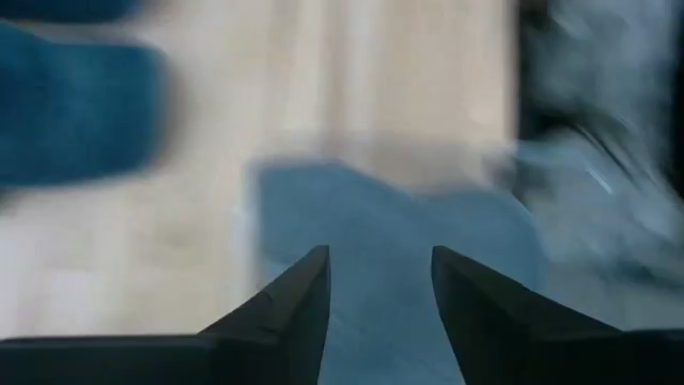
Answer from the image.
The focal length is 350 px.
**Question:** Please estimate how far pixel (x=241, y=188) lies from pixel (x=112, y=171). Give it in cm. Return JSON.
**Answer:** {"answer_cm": 11.1}

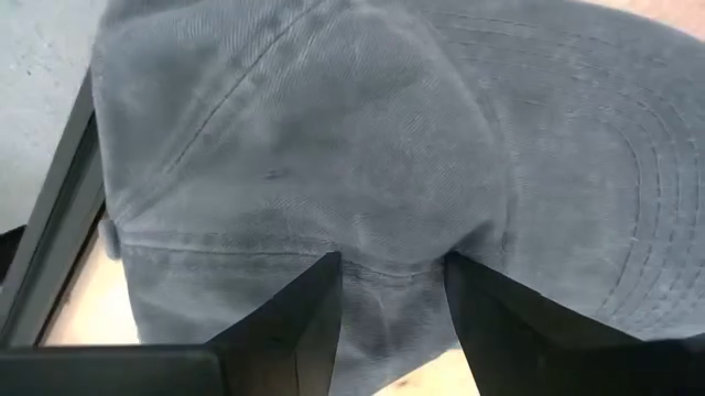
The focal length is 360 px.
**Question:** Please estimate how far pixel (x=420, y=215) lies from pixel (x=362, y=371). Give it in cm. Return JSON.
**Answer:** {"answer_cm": 6.1}

